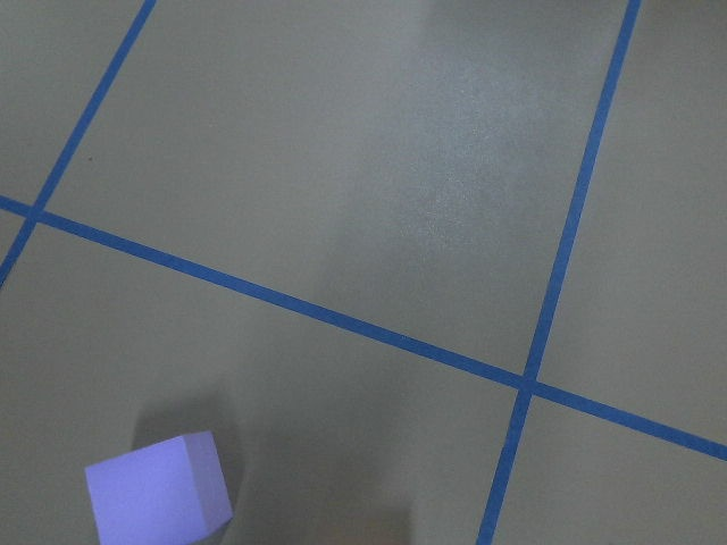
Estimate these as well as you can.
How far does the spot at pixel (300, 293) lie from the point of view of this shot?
The depth is 39.8 cm.
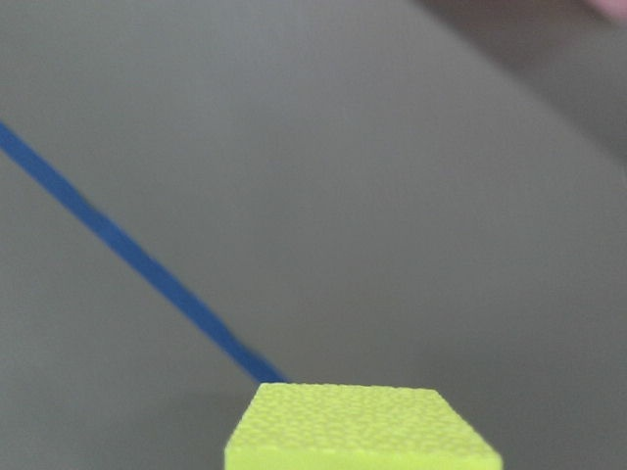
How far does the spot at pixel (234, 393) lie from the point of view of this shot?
The depth is 21.9 cm.
